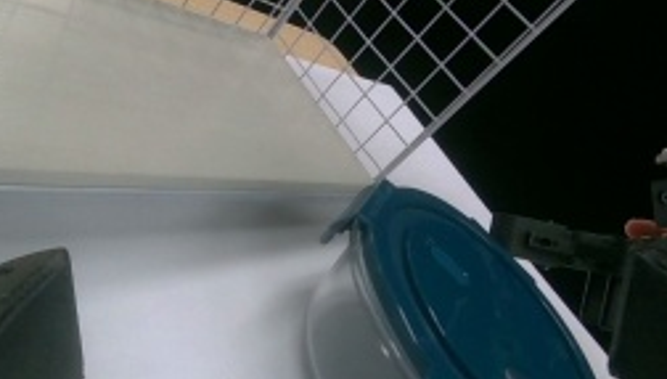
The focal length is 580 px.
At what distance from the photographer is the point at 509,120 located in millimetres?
1221

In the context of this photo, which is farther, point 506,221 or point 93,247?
point 506,221

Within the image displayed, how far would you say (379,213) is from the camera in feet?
0.838

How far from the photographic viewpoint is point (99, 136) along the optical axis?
0.241 meters

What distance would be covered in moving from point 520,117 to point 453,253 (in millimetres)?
999

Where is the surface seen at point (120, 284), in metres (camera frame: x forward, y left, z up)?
(0.210, 0.081, -0.036)

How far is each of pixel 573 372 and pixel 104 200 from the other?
230mm

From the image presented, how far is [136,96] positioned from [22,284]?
0.226 meters

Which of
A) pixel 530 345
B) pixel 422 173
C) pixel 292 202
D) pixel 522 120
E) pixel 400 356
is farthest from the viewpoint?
pixel 522 120

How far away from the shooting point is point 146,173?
0.801 feet

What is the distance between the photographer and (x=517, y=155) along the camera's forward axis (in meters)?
1.212

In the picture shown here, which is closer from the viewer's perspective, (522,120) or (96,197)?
(96,197)

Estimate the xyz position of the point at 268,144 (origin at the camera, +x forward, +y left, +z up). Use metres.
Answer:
(0.338, 0.039, 0.026)

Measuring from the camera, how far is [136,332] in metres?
0.200

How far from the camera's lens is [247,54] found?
1.334 ft

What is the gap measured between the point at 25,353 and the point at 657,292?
0.288 feet

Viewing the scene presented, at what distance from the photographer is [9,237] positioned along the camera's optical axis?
7.43 inches
